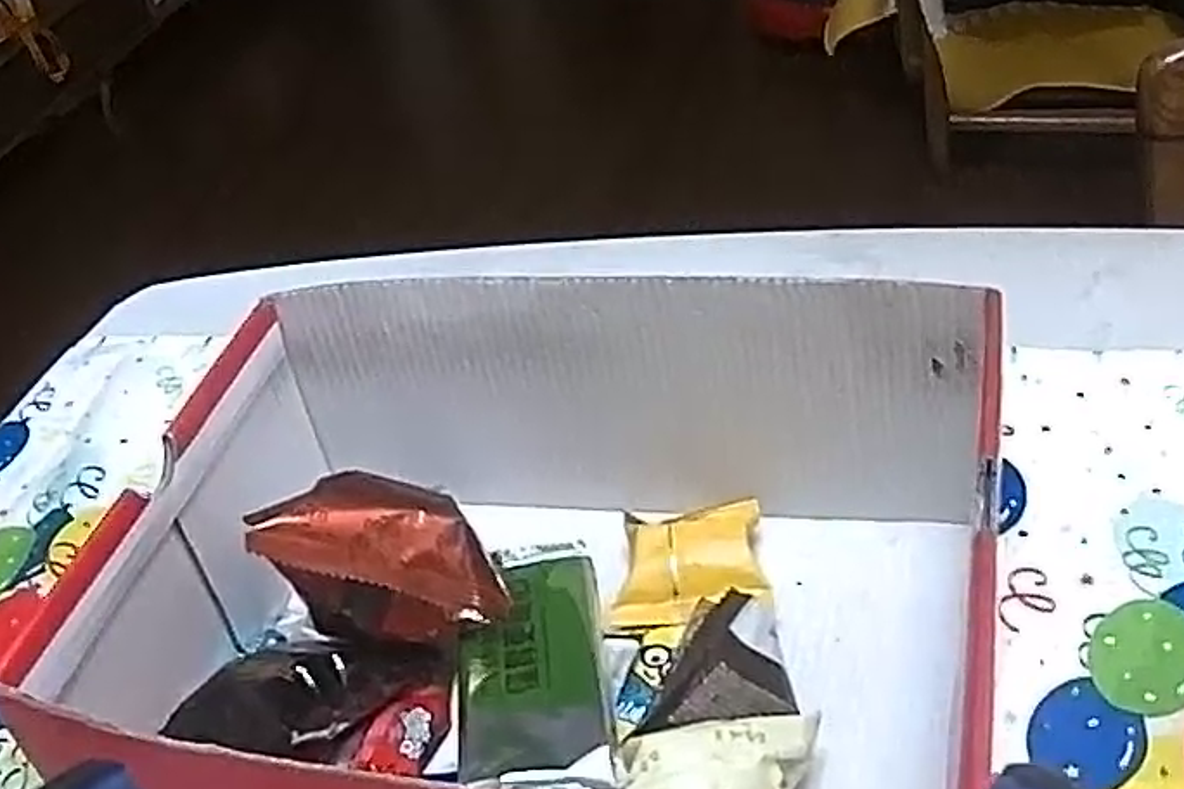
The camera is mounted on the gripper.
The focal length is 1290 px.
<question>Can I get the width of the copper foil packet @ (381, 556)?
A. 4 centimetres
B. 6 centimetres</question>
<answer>B</answer>
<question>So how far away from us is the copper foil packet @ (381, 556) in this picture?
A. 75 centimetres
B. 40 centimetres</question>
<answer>B</answer>
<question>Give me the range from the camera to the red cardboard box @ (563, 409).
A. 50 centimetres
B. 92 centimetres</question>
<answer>A</answer>
